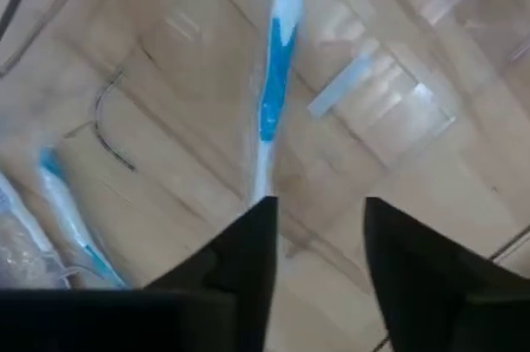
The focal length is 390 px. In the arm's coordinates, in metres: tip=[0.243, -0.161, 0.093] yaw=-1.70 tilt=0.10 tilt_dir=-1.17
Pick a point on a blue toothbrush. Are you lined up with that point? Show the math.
Blue toothbrush: at (275, 73)
Spot straight below the gripper: (285, 123)
Error right in the image ≈ -0.007 m
Error up in the image ≈ 0.027 m
Image right, in the arm's axes = (cos(yaw), sin(yaw)) = (cos(-1.70), sin(-1.70)) = (-0.129, -0.992)
Image up, in the arm's axes = (-sin(yaw), cos(yaw)) = (0.992, -0.129)
Move = error right · image right + error up · image up = -0.007 · (-0.129, -0.992) + 0.027 · (0.992, -0.129) = (0.028, 0.003) m
New position = tip + move = (0.243, -0.161) + (0.028, 0.003) = (0.271, -0.158) m
Distance to move = √(0.028² + 0.003²) = 0.028 m
Lined up (within 0.02 m)? 0.028 ≥ 0.02, so no
